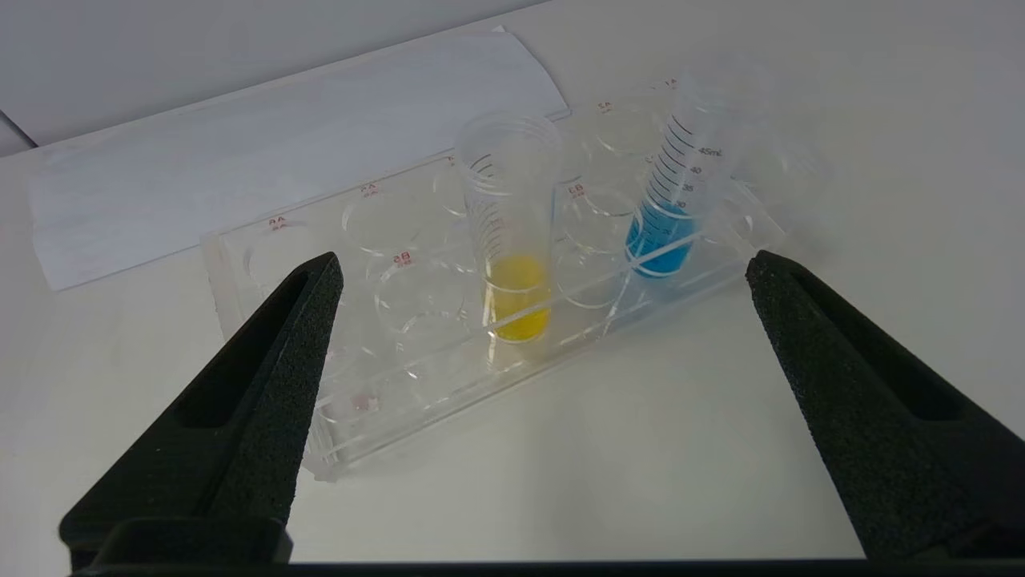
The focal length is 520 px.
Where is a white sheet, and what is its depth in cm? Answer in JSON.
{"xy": [204, 167], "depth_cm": 29.7}
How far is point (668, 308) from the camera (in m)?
0.261
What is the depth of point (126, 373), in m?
0.238
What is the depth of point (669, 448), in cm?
22.7
